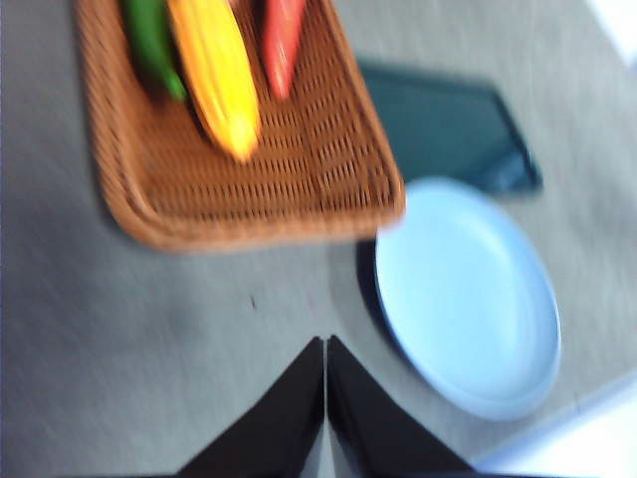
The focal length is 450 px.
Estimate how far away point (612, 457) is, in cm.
41.8
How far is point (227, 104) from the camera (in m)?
0.302
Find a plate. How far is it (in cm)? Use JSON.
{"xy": [468, 300], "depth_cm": 40.8}
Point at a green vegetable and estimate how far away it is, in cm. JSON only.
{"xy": [152, 45], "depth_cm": 31.0}
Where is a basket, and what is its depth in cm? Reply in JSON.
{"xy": [250, 169], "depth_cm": 33.6}
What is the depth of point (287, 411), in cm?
8.3
